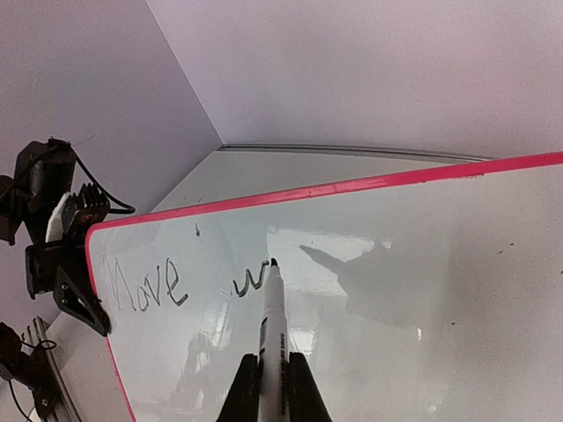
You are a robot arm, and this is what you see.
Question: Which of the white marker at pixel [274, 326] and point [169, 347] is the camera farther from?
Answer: My answer is point [169, 347].

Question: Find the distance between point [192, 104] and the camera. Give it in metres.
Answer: Estimated at 0.855 m.

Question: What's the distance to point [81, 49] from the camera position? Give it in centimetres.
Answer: Point [81, 49] sits about 56.4 cm away.

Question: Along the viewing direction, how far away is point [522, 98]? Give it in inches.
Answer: Around 13.7 in.

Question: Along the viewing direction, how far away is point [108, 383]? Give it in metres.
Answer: Close to 0.396 m.

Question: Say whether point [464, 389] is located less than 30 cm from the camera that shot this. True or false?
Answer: True

